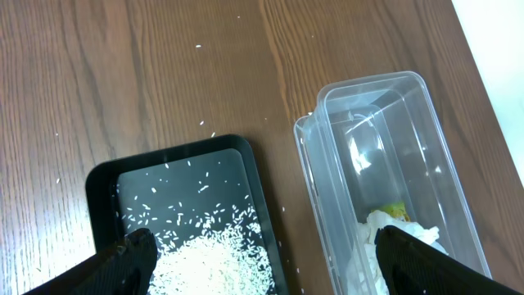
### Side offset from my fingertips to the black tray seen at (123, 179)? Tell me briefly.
Roughly 17.2 cm left.

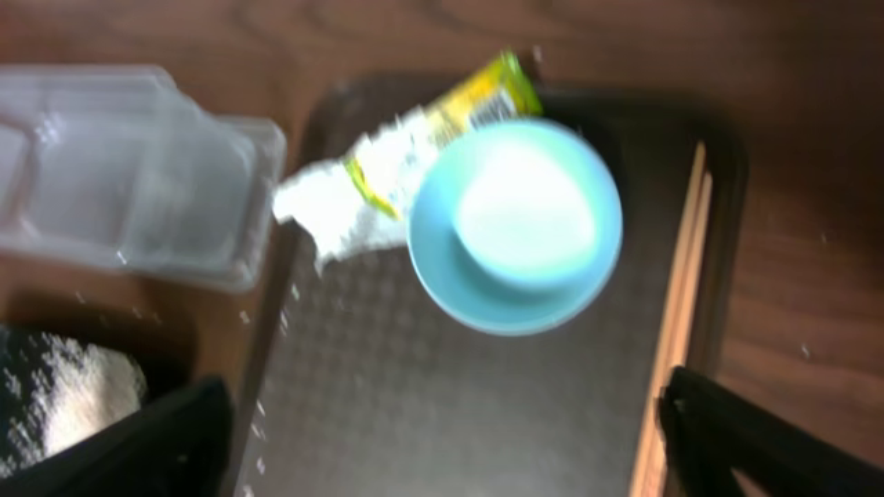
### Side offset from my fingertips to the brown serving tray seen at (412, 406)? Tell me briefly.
Roughly 1.8 cm left.

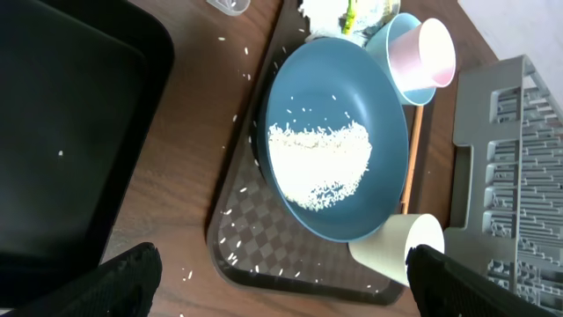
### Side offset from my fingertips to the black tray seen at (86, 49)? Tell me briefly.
Roughly 13.8 cm left.

